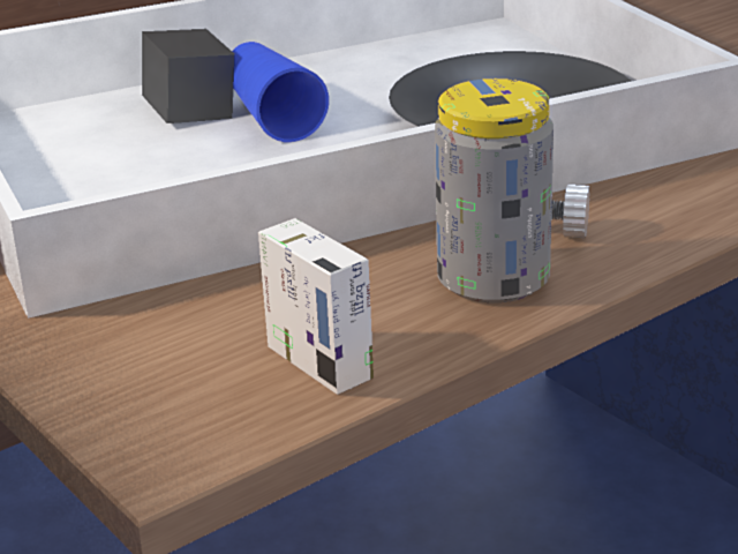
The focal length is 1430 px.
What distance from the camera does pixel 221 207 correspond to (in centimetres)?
101.2

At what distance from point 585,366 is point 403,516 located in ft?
1.205

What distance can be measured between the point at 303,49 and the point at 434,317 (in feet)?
1.753

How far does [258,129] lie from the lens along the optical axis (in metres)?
1.258

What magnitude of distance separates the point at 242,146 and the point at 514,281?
354 millimetres

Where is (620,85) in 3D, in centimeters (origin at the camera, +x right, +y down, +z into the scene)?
(19.8, -15.0, 112.1)

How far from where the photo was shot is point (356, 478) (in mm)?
1869

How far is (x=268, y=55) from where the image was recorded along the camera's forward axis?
1242mm

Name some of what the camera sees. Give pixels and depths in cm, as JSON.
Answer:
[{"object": "cup", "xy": [285, 98], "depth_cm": 128.0}, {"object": "jar", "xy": [494, 189], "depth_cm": 93.1}]

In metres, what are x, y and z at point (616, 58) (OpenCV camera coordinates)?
(0.229, -0.202, 1.318)

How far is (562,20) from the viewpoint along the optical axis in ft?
4.569

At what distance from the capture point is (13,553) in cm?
176.3

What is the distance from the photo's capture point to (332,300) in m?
0.853

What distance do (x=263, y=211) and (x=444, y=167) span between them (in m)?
0.153

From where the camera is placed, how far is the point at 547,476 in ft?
6.092
